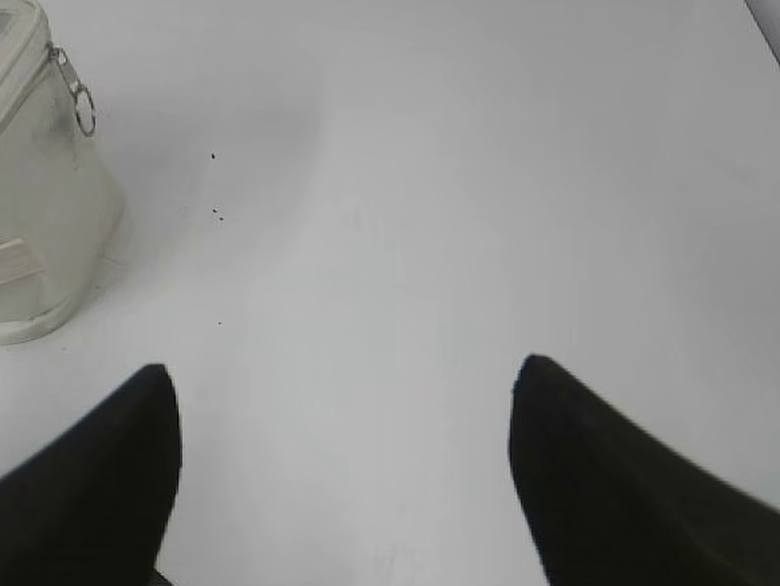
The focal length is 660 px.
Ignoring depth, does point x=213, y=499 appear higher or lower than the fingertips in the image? Lower.
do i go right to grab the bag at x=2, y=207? Nope.
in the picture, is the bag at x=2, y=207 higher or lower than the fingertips Higher.
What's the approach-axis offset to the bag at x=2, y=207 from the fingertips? Roughly 0.216 m.
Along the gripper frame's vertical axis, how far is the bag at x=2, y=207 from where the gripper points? Down 0.031 m.
